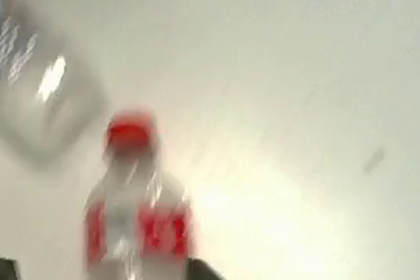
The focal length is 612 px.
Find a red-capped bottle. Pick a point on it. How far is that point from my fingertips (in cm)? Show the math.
Where the fingertips would meet: at (100, 273), depth ≈ 14.9 cm
Red-capped bottle: at (134, 251), depth ≈ 32.5 cm
Ahead = object depth - fingertip depth = 32.5 - 14.9 = 17.6 cm
Right of the fingertips ≈ 1.1 cm
Down from the fingertips ≈ 0.8 cm
Straight-line distance = sqrt(ahead^2 + right^2 + down^2) = sqrt(17.6^2 + 1.1^2 + 0.8^2) = 17.7 cm
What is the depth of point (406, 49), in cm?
38.2
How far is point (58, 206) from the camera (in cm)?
39.9
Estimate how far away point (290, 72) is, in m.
0.39
